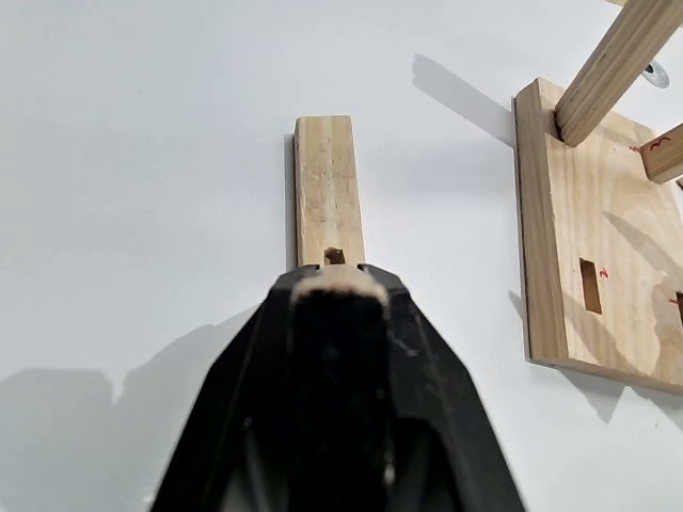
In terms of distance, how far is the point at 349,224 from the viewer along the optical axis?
0.181 m

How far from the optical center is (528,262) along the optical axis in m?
0.234

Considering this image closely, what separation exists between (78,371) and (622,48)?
0.355 meters

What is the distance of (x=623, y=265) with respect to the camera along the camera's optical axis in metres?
0.233

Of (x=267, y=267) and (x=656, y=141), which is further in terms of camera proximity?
(x=656, y=141)

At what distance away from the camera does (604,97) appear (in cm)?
22.0

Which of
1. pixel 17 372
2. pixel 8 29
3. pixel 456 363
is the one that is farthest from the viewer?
pixel 8 29

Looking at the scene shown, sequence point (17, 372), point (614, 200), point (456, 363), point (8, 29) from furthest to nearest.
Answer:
point (614, 200), point (8, 29), point (17, 372), point (456, 363)

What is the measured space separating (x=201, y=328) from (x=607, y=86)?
297 mm

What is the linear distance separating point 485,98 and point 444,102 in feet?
0.156

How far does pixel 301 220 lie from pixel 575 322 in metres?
0.180

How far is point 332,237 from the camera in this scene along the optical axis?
17.6 centimetres

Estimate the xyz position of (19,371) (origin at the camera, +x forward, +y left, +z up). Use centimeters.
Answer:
(14.2, 14.2, -4.8)

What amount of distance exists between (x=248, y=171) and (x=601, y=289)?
0.245 m

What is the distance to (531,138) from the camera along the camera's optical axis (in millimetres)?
268

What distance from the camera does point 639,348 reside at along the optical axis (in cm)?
20.9

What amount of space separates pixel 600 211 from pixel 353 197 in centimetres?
19.7

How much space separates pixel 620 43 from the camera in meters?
0.200

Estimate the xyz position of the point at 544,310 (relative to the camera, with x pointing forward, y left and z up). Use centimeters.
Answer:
(21.2, -13.5, -3.1)

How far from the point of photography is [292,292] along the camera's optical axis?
74 mm

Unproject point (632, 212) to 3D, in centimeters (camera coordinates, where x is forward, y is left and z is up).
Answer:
(25.7, -23.3, 4.1)

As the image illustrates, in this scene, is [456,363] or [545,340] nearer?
[456,363]

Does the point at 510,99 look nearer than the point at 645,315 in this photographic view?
No
